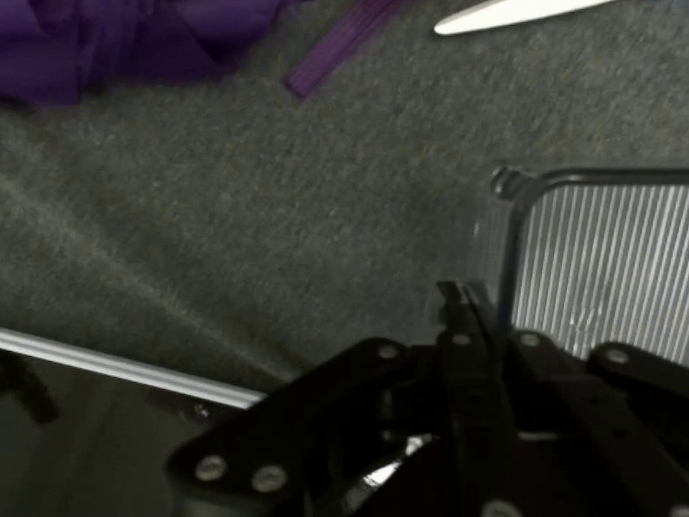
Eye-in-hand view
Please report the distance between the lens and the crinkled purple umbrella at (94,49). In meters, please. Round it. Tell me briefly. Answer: 0.17 m.
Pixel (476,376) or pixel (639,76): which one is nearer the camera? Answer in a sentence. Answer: The nearer one is pixel (476,376).
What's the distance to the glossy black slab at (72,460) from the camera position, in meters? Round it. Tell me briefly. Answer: Somewhere near 0.20 m.
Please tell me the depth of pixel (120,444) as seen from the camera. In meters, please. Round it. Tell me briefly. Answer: Roughly 0.20 m.
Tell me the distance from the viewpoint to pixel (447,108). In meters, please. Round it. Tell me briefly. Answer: About 0.21 m.
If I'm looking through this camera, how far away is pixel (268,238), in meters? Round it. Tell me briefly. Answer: Roughly 0.21 m from the viewpoint.
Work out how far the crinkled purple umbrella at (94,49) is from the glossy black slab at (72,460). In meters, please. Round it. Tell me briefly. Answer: About 0.15 m.
